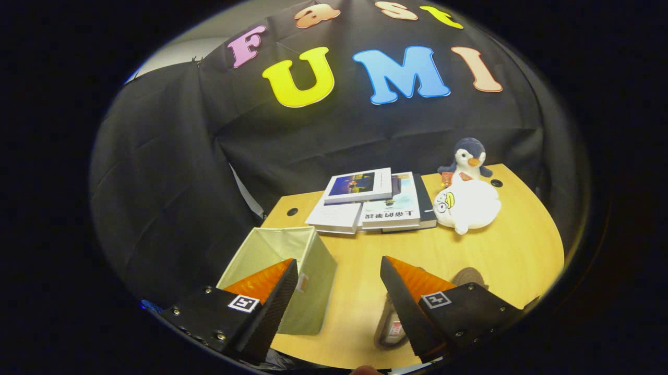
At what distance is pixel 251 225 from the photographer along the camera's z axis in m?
1.024

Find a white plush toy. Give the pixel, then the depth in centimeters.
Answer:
[467, 205], 33.2 centimeters

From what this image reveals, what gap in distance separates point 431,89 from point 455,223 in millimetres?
590

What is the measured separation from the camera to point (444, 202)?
0.388m

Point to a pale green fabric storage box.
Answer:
[313, 271]

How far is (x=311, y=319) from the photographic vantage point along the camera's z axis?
0.249m

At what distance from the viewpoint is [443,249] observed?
34.6cm

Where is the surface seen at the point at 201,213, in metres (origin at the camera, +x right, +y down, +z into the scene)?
(-0.732, 0.117, 0.695)

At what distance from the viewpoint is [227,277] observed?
28.4 centimetres

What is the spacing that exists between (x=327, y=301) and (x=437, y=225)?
1.194 ft

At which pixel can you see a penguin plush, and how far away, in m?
(468, 156), 0.376 m

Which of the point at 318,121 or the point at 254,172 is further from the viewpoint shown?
the point at 254,172

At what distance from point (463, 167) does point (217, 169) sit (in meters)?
1.143

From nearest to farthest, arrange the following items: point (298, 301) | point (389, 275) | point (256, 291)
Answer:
1. point (256, 291)
2. point (389, 275)
3. point (298, 301)

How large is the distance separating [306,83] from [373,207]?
2.109 feet

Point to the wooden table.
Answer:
(511, 250)

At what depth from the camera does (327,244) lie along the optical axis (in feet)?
1.656

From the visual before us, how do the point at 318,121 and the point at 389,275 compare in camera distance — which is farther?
the point at 318,121

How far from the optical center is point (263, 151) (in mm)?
810

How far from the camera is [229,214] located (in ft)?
2.863

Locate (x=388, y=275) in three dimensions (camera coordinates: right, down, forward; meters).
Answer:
(0.040, 0.077, 0.122)

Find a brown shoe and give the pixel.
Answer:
[389,323]
